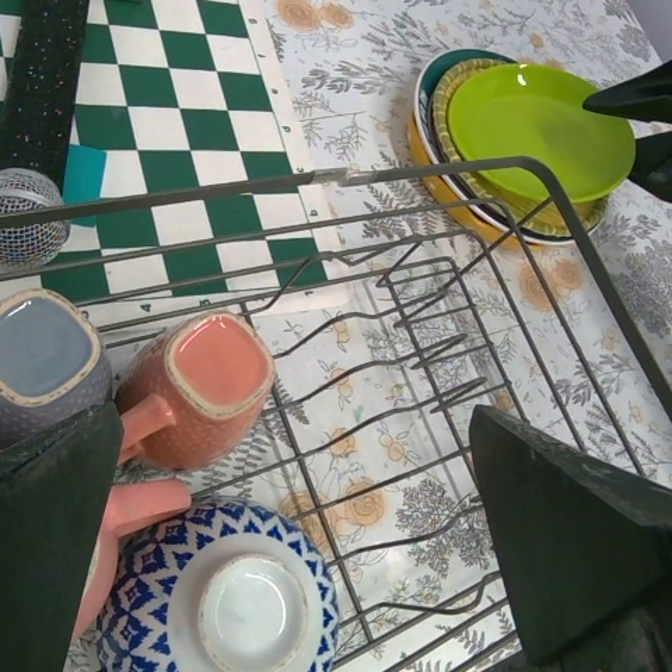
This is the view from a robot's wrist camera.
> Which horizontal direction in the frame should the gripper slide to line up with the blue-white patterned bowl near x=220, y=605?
left
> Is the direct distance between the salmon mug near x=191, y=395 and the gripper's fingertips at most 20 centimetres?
yep
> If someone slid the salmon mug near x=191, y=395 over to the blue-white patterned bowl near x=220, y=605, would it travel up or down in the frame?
down
